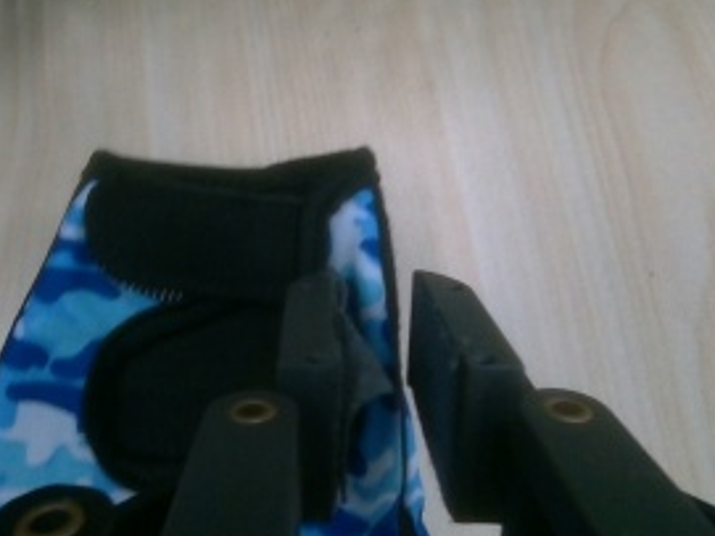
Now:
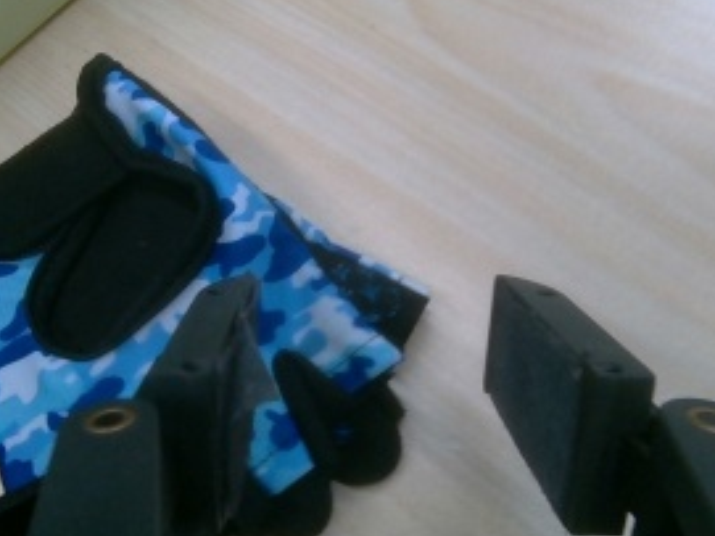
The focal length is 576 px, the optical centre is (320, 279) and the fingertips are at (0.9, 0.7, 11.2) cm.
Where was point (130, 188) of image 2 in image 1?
[271, 306]
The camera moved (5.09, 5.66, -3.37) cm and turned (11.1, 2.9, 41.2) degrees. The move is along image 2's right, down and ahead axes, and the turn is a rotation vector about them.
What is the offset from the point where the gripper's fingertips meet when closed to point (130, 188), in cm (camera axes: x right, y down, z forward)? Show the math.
In image 1: (271, 306)
Lens distortion: small
Without the rotation = (271, 306) rotated by (-11.1, -2.9, -41.2) degrees = (312, 448)
Shift in y = 448 - 188 = 260 px
Pixels from centre = 448 - 279 = 169 px
Depth = (focal length * move down - pixels from centre * move ahead) / shift = (576 * 5.66 - 169 * (-3.37)) / 260 = (3260.16 - (-569.53)) / 260 = 3829.69 / 260 = 14.7 cm
Right of the camera = (x - centre x) * depth / focal length = (130 - 320) * 14.7 / 576 = -4.8 cm
Down from the camera = (y - centre y) * depth / focal length = (188 - 279) * 14.7 / 576 = -2.3 cm
Offset = (right, down, depth) - fingertips = (-4.8, -2.3, 14.7) - (0.9, 0.7, 11.2) = (-5.7, -3.0, 3.5) cm
Between the fingers? no
